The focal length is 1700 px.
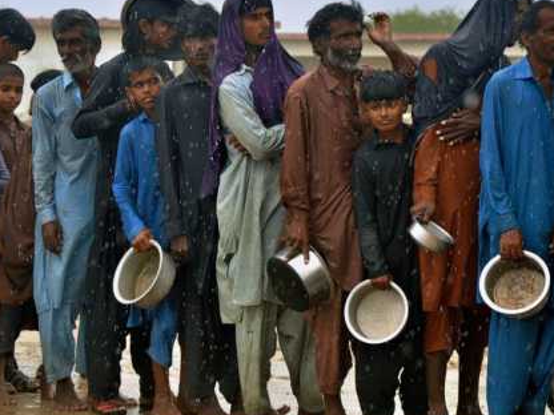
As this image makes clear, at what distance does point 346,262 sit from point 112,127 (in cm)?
180

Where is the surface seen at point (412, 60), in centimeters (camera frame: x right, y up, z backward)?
(70, 76, -885)

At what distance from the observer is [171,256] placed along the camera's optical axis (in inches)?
360

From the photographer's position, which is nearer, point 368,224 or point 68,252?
point 368,224

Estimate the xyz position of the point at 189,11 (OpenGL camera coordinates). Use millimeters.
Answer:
(-471, 1061, -9205)

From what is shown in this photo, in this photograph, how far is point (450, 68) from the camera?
837cm

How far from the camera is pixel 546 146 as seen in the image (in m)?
7.92

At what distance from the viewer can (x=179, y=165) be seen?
9.25m

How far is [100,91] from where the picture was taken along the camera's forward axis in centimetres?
961

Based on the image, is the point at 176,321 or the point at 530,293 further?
the point at 176,321

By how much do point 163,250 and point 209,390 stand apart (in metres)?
0.79

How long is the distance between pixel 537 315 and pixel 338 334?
1.08 metres

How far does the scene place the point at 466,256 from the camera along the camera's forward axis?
8244 mm

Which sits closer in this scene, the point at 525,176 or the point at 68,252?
the point at 525,176

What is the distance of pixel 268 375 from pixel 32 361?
4351 mm

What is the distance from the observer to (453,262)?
8.22 meters

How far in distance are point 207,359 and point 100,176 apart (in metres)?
1.32

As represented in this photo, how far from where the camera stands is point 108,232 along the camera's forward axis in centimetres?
964

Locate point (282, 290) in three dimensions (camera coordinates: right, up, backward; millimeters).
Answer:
(29, -409, -8376)

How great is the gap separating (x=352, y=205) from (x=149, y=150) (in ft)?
4.62

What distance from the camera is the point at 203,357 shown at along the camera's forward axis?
9.12 metres
